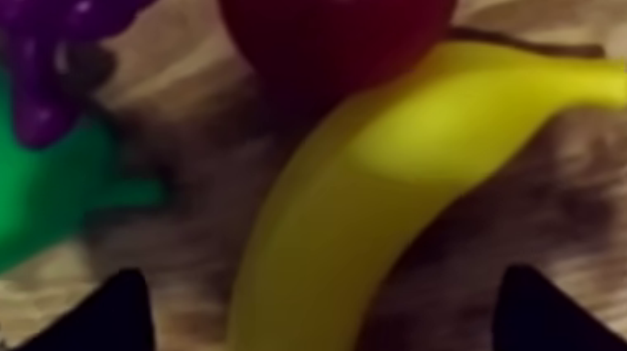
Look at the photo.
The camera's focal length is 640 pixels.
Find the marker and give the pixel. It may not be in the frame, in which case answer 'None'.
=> None
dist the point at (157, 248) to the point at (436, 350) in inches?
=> 3.2 inches
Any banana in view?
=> Yes
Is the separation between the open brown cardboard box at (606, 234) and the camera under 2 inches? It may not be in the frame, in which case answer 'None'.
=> None
